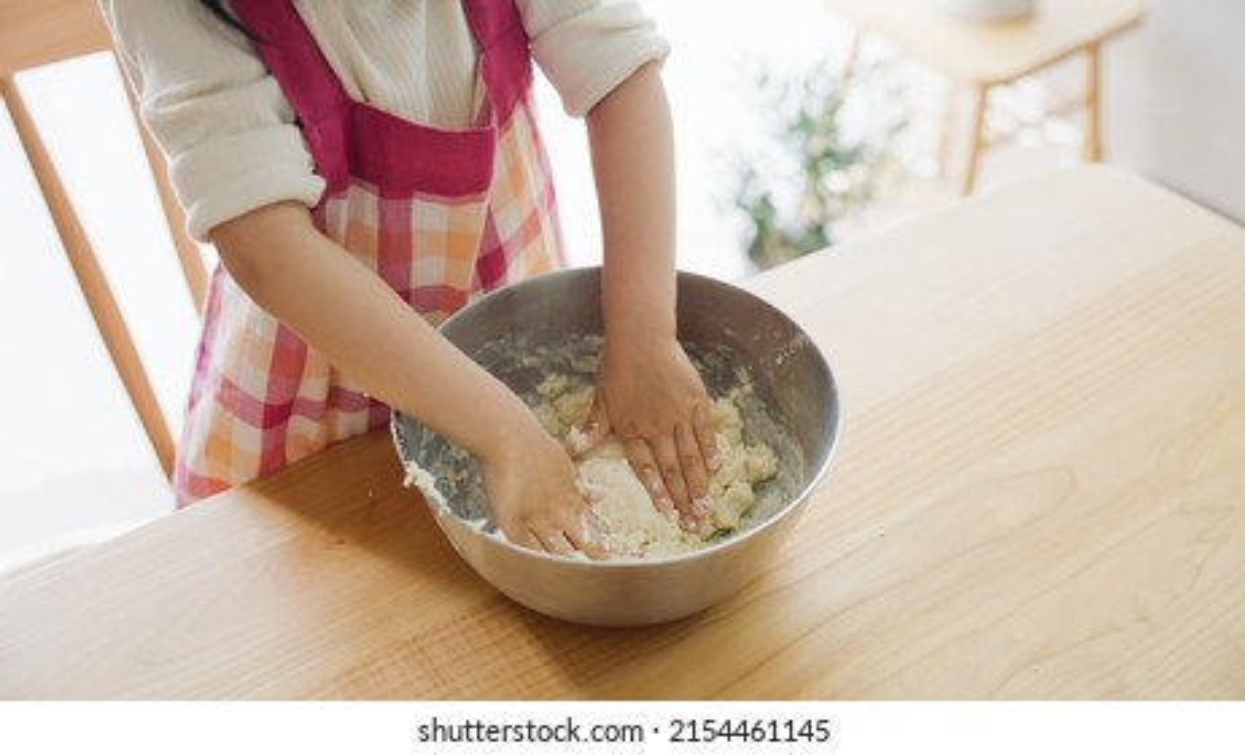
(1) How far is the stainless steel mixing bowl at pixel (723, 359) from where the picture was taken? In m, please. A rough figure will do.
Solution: I'd estimate 0.97m.
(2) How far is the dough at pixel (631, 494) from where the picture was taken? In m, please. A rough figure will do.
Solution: I'd estimate 0.92m.
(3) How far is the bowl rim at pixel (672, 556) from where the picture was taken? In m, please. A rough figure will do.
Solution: I'd estimate 0.78m.
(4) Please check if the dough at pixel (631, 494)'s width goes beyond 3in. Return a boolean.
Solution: true
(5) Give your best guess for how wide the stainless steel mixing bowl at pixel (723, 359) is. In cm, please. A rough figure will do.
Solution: 26cm
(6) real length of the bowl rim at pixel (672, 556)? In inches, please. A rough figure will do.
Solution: It comes to about 10in.
